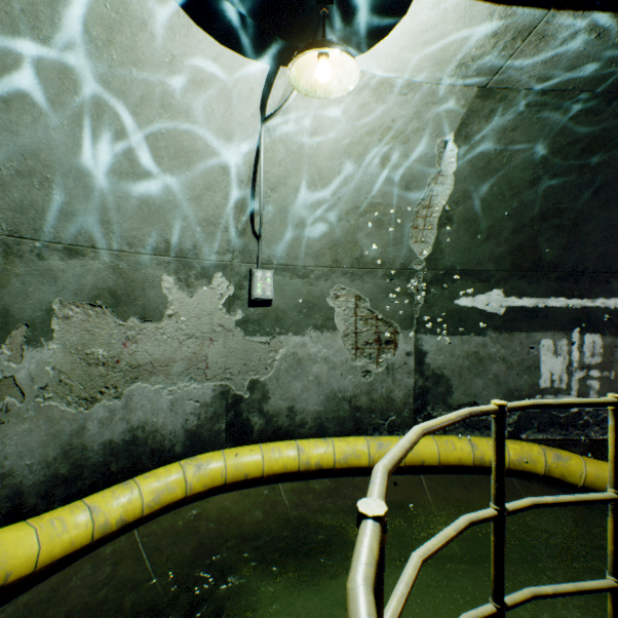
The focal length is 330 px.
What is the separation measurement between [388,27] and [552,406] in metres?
2.72

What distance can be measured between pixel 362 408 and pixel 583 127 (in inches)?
171

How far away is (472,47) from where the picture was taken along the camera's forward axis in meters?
2.51

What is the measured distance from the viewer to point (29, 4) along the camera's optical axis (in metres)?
2.00

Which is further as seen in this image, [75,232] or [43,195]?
[75,232]

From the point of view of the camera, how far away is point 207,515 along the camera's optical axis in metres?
3.76

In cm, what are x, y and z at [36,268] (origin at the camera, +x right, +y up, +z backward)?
(-240, 36, -293)

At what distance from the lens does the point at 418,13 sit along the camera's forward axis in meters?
2.23

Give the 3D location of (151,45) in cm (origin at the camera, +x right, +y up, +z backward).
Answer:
(-119, 199, -245)

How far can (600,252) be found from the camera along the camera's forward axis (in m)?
4.72

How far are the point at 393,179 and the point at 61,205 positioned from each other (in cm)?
353

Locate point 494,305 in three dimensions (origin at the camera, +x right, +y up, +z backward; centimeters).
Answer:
(278, 6, -488)

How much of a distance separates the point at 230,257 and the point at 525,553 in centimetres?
466

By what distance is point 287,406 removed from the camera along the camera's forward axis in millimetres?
4651

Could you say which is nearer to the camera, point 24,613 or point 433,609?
point 24,613

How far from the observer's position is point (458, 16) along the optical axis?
2245mm

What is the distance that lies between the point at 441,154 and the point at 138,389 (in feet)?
14.6

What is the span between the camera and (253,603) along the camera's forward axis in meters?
2.94

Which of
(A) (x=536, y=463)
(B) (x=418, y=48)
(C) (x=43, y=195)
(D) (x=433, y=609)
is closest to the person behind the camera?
(B) (x=418, y=48)

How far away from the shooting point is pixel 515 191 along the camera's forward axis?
4.22 meters

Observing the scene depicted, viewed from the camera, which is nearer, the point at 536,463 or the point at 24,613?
the point at 24,613

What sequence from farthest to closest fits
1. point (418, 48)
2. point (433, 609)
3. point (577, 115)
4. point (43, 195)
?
point (577, 115) > point (433, 609) > point (43, 195) > point (418, 48)

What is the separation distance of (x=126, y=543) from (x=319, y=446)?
2264mm
